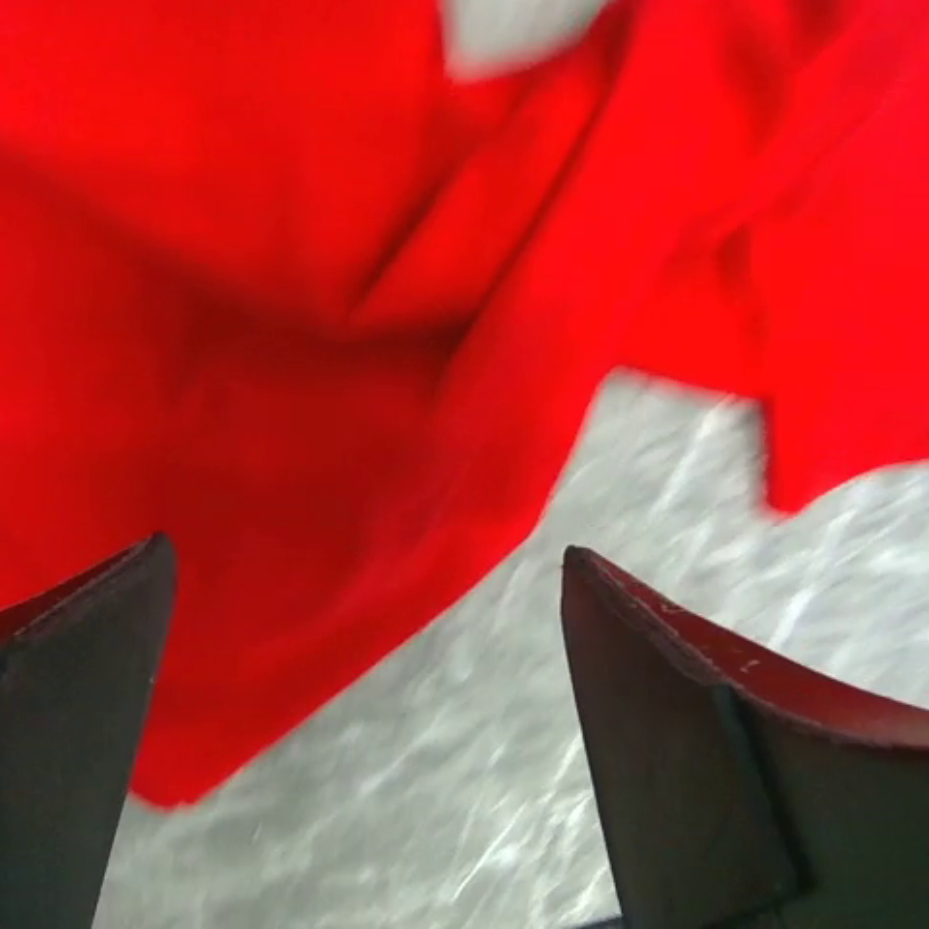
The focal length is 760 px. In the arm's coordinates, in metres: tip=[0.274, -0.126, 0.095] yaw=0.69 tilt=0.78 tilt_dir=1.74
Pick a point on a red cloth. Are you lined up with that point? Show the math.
Red cloth: pixel (202, 269)
Going straight down, the gripper lands at: (258, 477)
Gap right in the image ≈ -0.015 m
Gap up in the image ≈ 0.058 m
Image right, in the arm's axes = (cos(yaw), sin(yaw)) = (cos(0.69), sin(0.69)) = (0.771, 0.637)
Image up, in the arm's axes = (-sin(yaw), cos(yaw)) = (-0.637, 0.771)
Move = gap right × image right + gap up × image up = -0.015 × (0.771, 0.637) + 0.058 × (-0.637, 0.771) = (-0.049, 0.035) m
Goal = tip + move = (0.274, -0.126) + (-0.049, 0.035) = (0.225, -0.091) m
Length of the move = √((-0.049)² + 0.035²) = 0.060 m
Lined up (within 0.02 m)? 0.060 ≥ 0.02, so no
